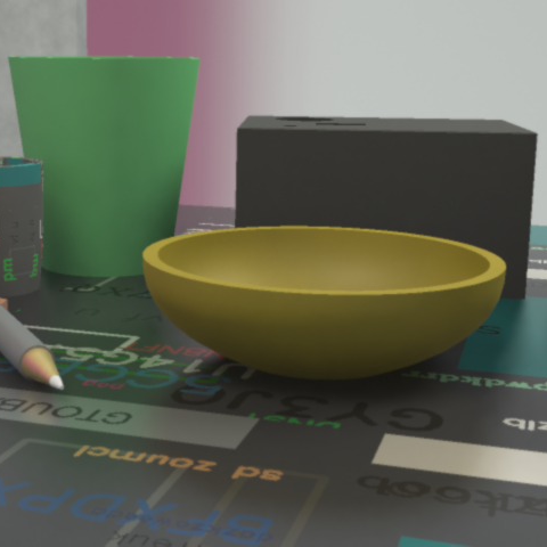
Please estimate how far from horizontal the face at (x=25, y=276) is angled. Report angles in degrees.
84
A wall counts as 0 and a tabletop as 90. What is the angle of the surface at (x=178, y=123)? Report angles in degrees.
8
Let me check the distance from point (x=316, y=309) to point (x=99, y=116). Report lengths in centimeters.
19.4
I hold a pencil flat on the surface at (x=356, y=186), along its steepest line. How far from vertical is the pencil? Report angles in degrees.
0
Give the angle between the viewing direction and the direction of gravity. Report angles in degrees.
78
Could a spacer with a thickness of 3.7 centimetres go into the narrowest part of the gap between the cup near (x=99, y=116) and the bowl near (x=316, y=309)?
yep
